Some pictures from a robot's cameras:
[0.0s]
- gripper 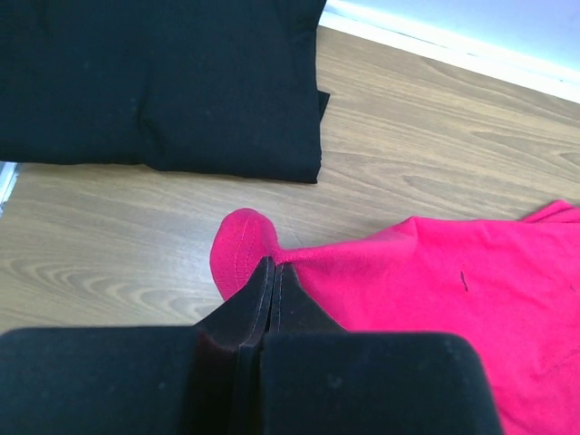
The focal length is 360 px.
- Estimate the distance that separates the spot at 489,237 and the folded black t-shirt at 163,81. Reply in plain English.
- A string stretched from the spot at 489,237 to the folded black t-shirt at 163,81 would measure 31.6 cm.
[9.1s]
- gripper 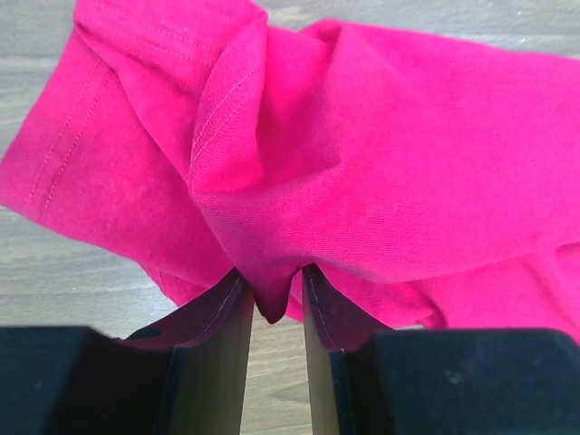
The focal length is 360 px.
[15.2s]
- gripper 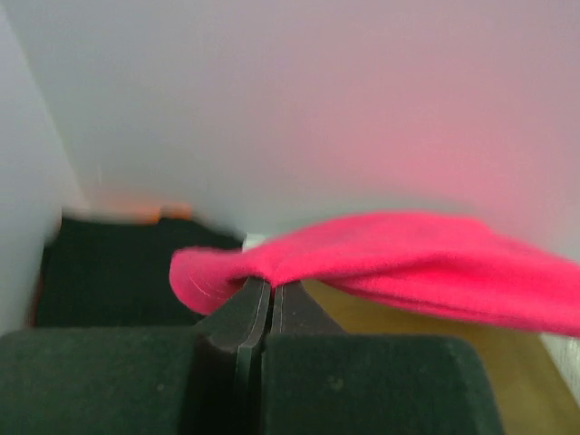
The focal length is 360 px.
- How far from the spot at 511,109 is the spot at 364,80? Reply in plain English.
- The spot at 511,109 lies at a distance from the spot at 364,80 of about 19.0 cm.
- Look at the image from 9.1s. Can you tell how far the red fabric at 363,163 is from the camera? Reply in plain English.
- The distance from the camera to the red fabric at 363,163 is 15.2 cm.
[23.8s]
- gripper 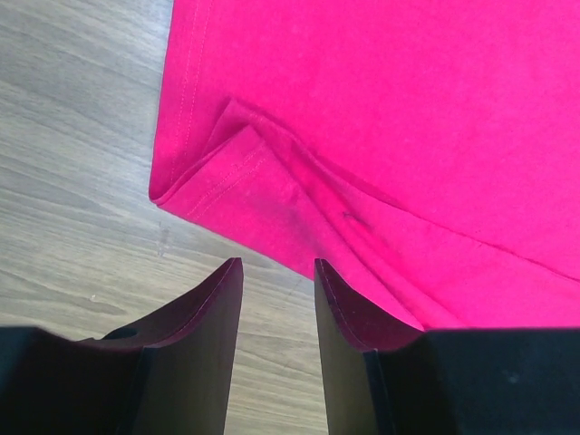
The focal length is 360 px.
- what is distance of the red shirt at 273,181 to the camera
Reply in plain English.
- The depth at the red shirt at 273,181 is 22.9 cm.
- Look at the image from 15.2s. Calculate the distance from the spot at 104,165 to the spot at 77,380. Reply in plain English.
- From the spot at 104,165 to the spot at 77,380 it is 59.8 cm.
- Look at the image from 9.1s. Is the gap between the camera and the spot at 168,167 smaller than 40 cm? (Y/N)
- Y
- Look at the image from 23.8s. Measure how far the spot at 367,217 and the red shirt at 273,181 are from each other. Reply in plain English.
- Measured in 3D, the distance from the spot at 367,217 to the red shirt at 273,181 is 7.5 cm.
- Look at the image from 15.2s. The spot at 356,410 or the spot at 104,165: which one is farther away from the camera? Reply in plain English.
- Depth comparison of the spot at 356,410 and the spot at 104,165: the farther is the spot at 104,165.
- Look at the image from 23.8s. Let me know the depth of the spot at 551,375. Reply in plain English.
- The distance from the camera to the spot at 551,375 comes out to 3.1 cm.
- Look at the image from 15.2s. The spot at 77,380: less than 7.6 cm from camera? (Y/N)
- Y
